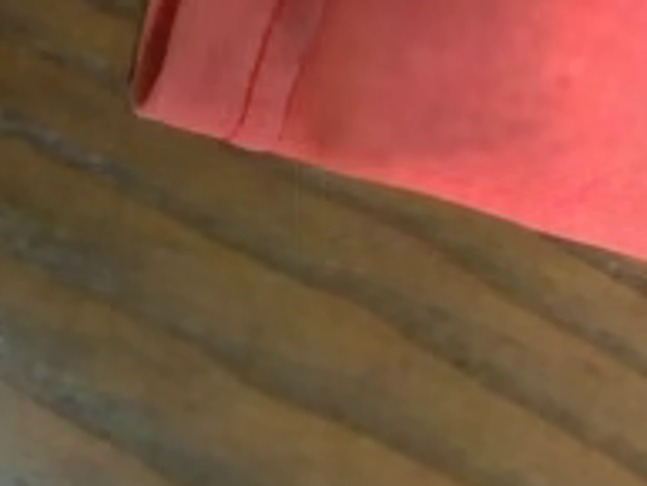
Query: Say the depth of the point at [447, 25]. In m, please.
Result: 0.156 m
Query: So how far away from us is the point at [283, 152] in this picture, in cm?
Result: 15.1 cm
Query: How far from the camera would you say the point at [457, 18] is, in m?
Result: 0.156 m
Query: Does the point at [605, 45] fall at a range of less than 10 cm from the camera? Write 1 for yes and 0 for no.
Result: 0
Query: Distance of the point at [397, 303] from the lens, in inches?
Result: 6.5 in
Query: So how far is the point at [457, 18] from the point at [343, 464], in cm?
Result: 6.6 cm
